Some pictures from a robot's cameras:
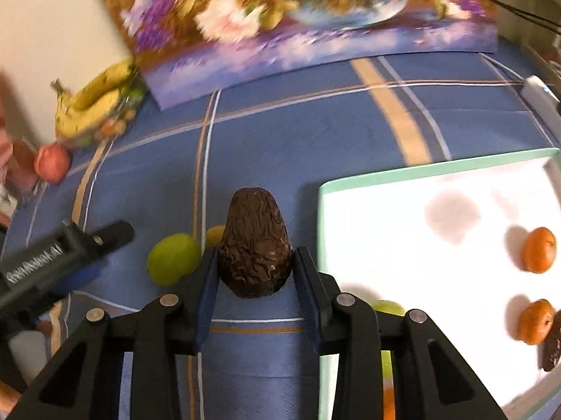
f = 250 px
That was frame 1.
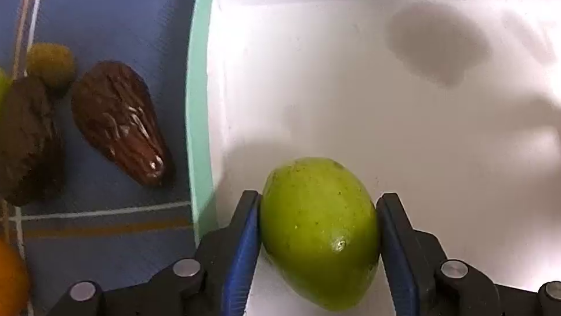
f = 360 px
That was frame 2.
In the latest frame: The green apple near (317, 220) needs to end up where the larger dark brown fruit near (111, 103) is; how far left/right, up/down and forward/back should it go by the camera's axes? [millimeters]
78 to the left, 33 up, 25 forward
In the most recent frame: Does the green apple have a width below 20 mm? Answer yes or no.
no
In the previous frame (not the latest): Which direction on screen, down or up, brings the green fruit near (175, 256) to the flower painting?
up
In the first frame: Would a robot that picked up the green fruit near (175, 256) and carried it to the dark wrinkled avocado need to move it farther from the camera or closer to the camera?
closer
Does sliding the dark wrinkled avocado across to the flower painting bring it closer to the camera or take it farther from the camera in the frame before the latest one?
farther
